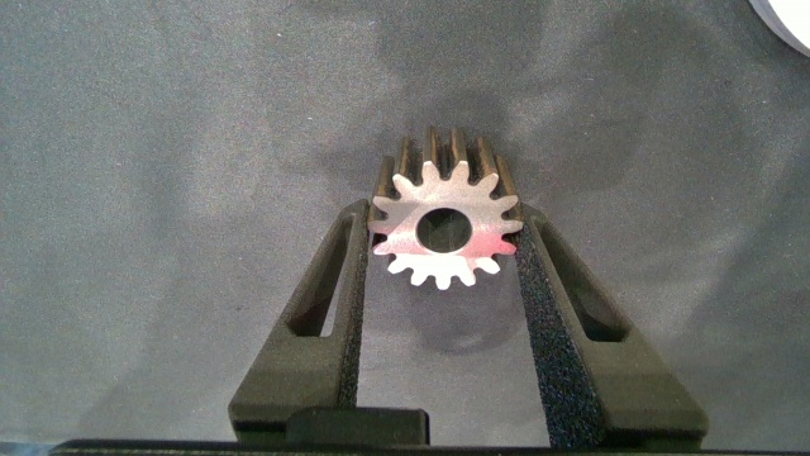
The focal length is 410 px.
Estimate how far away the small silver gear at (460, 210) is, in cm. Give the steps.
Physical size ≈ 4.0 cm
Endpoints: (374, 195), (521, 222)
Size in the image = √((521 - 374)² + (222 - 195)²) = 149 px
Depth = focal length × physical size / size in the image = 410 × 4.0 / 149 = 11.0 cm
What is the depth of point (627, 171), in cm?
12.7
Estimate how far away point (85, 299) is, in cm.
16.6
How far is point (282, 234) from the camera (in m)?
0.144
